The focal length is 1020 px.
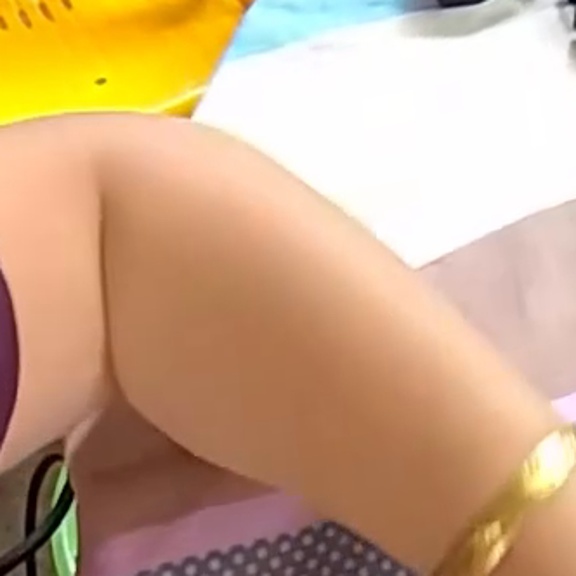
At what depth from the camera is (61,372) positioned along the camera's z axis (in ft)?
0.995

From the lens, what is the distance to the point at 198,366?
279 mm

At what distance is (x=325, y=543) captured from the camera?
28.4 cm

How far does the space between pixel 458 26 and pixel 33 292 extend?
0.789 ft

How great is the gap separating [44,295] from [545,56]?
0.267m

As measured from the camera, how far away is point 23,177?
28.3 centimetres

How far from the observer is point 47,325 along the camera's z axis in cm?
30.0

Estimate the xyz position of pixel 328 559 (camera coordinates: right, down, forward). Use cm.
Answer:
(1.1, 7.6, 28.1)

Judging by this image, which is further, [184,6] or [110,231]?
[184,6]

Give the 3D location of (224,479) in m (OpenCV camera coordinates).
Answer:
(-0.018, 0.056, 0.295)

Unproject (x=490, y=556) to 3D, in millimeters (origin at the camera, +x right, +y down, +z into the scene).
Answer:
(45, 60, 223)

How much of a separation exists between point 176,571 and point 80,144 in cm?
12.1

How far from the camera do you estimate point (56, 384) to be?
1.000 ft

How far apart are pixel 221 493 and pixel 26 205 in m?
0.099

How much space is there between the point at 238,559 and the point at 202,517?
0.018 m

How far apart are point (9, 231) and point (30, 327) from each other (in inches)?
1.19

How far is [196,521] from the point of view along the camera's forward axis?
0.293m

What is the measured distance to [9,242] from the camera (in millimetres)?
290

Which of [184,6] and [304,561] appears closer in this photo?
[304,561]

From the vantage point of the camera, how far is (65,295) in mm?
296
